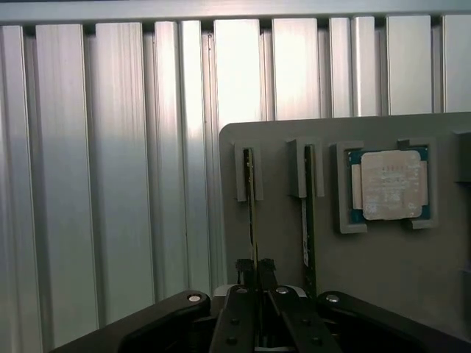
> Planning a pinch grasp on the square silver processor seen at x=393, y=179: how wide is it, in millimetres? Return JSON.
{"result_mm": 39}
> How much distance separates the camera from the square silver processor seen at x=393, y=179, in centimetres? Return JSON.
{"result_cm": 18.0}
